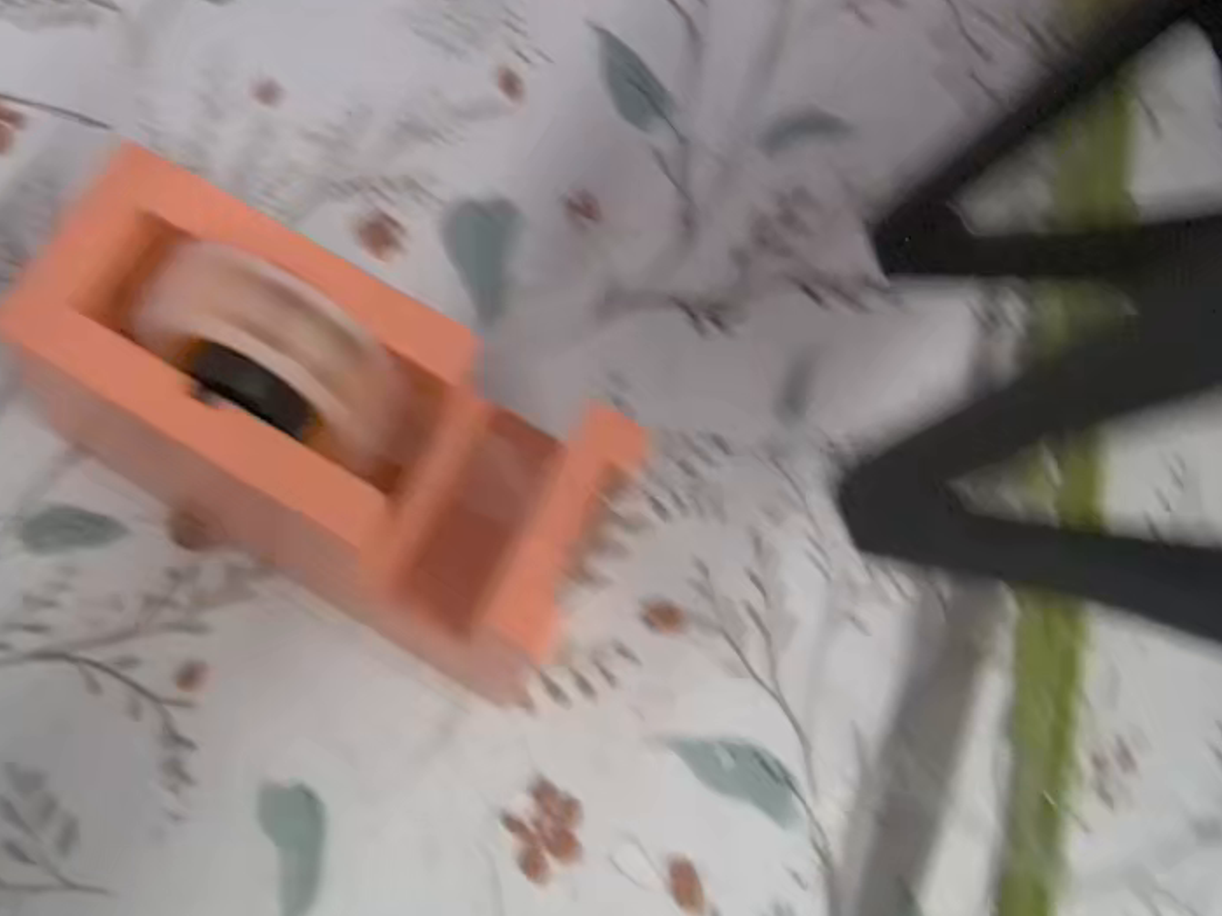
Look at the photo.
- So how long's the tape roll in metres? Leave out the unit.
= 0.047
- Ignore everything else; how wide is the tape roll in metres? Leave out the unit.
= 0.022
